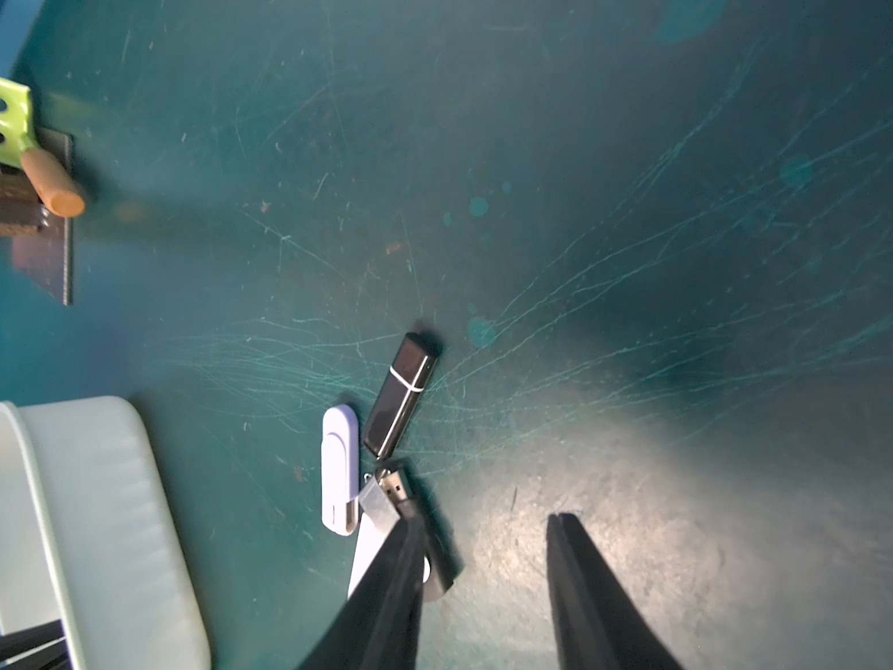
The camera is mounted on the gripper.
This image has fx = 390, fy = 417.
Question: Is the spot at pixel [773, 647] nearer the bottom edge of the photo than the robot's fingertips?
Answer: yes

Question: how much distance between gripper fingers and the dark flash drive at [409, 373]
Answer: ~3.3 in

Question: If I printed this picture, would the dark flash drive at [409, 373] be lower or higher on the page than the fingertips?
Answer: higher

